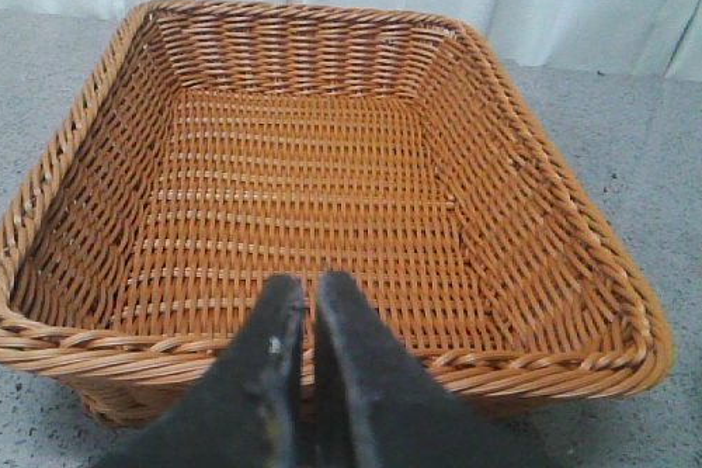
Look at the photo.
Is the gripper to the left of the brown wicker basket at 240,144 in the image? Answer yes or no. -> No
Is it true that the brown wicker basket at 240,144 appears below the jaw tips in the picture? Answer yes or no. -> No
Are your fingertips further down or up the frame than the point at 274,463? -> Up
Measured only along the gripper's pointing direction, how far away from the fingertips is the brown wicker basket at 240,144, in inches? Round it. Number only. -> 12
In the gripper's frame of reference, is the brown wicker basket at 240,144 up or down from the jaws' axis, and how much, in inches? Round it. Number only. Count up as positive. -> -3
